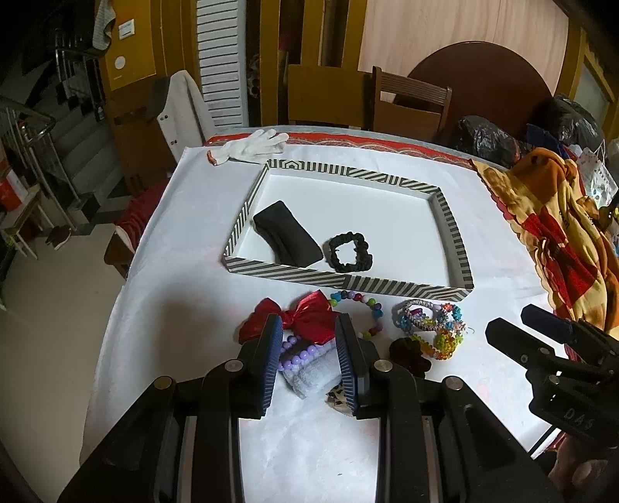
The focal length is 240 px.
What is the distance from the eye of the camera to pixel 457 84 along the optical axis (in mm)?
748

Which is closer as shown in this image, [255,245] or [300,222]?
[255,245]

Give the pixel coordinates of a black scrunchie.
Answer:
[350,252]

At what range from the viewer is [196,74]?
2.343ft

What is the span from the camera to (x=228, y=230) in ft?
1.113

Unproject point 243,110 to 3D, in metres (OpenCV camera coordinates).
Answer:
(-0.324, -0.729, 0.963)

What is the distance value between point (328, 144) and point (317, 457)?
1.910ft

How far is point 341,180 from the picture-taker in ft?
1.366

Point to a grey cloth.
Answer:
(312, 375)

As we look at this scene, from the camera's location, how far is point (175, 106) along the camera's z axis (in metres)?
0.690

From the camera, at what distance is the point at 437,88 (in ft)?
2.347

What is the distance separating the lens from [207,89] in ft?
2.634

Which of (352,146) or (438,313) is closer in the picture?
(438,313)

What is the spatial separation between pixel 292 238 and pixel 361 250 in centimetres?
9.8

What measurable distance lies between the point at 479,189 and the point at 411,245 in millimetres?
354

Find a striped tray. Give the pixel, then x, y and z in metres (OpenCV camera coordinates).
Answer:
(348, 281), at (0.045, 0.025, 0.273)

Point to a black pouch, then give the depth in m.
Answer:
(288, 234), 0.297 m

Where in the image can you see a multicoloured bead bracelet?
(360, 306)

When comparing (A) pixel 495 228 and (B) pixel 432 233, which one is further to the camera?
(A) pixel 495 228

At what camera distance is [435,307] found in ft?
0.913

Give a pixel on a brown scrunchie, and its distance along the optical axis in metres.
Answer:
(410, 350), 0.232 metres

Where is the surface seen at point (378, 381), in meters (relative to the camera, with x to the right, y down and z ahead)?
(0.024, 0.042, 0.072)

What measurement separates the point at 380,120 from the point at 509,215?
0.652m
